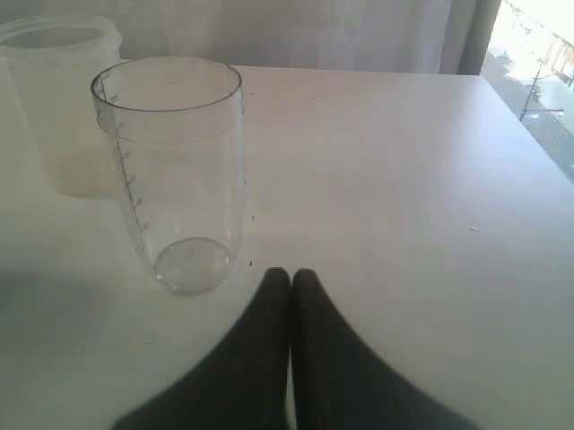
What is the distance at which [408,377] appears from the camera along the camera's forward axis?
285mm

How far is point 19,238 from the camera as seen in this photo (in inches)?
14.99

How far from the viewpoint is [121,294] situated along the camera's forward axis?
13.14 inches

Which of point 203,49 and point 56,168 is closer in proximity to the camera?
point 56,168

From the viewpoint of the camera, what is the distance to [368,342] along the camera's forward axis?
1.001 feet

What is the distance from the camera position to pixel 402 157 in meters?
0.512

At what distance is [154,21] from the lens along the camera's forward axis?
0.722m

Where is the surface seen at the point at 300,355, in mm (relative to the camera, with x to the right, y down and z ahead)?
(3, 31, 86)

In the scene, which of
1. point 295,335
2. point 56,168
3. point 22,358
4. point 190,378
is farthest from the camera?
point 56,168

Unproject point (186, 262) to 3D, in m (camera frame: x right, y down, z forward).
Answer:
(-0.069, 0.045, 0.308)

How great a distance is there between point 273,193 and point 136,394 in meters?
0.228

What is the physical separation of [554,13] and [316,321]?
1901mm

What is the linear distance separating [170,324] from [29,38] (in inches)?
11.77

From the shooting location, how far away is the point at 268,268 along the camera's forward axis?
0.359 m

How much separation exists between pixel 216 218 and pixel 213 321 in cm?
7.8

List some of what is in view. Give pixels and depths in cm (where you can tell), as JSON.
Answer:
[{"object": "measuring cup", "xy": [176, 170], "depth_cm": 26.2}, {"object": "beaker", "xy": [57, 98]}]

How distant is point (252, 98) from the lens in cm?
63.6

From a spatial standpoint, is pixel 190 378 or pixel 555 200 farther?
pixel 555 200
